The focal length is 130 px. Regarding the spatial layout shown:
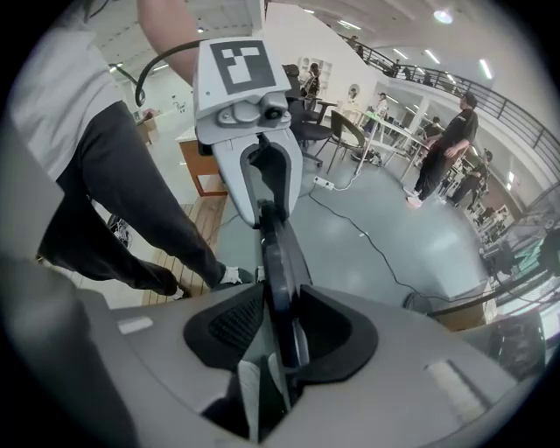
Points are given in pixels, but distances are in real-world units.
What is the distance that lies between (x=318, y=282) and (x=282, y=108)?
33.44 inches

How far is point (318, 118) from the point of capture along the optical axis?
48.93 inches

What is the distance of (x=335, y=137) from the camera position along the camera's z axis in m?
1.235

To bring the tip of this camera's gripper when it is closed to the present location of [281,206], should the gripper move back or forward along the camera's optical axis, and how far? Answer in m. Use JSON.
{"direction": "forward", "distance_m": 0.050}

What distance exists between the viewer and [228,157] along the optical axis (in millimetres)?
117

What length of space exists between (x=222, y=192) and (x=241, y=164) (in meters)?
1.208

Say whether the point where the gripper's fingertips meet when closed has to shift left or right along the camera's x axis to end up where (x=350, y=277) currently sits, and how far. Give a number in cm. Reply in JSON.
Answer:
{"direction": "right", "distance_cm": 46.1}

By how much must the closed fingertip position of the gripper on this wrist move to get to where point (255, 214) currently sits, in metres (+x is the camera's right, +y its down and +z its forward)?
(-0.021, -0.058, 0.029)

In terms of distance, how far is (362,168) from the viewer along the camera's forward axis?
5.484ft

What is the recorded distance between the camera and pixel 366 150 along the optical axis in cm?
125.2

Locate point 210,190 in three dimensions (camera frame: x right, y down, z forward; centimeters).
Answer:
(-71.4, -29.5, 120.4)

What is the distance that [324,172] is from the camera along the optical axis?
1442mm

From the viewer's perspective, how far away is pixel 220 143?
11.2 cm

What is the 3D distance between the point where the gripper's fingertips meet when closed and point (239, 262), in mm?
732

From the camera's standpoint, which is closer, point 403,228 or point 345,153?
point 403,228

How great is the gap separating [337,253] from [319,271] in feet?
0.642

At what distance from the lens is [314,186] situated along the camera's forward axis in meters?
1.272

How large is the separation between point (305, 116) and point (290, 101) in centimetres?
50.8

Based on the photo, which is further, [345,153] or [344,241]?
[345,153]

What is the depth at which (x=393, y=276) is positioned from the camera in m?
0.791

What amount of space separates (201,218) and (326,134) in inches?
54.52

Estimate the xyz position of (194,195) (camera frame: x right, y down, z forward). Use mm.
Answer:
(-906, -253, 1212)

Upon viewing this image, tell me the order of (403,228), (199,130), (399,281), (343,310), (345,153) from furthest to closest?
(345,153) → (403,228) → (399,281) → (199,130) → (343,310)

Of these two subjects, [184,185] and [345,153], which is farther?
[345,153]

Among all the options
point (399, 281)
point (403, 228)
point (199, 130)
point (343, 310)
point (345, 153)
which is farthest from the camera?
point (345, 153)

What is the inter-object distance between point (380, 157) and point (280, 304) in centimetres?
256.8

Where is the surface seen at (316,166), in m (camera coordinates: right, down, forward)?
(0.409, -0.641, 1.499)
